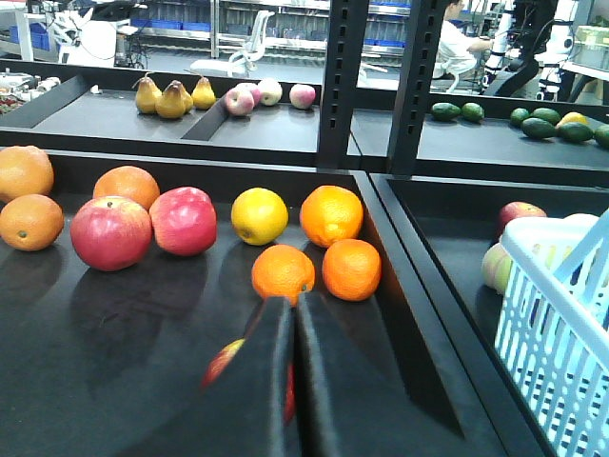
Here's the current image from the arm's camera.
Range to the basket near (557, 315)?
38.7 cm.
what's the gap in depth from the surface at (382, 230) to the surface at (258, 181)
19.1 cm.
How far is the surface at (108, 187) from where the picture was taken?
68.3 cm.
